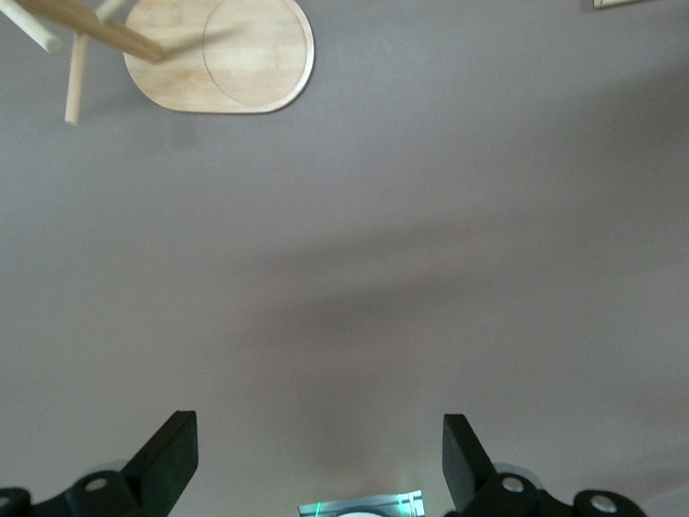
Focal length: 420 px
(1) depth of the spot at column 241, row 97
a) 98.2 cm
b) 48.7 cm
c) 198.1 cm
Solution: b
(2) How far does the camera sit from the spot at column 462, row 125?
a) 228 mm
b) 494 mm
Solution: b
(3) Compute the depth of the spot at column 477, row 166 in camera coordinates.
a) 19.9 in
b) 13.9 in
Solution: a
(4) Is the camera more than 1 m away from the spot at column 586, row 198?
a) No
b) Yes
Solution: a
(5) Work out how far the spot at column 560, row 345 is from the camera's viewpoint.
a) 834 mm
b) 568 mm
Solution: b
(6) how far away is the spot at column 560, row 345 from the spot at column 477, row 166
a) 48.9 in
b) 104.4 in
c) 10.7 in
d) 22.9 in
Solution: c
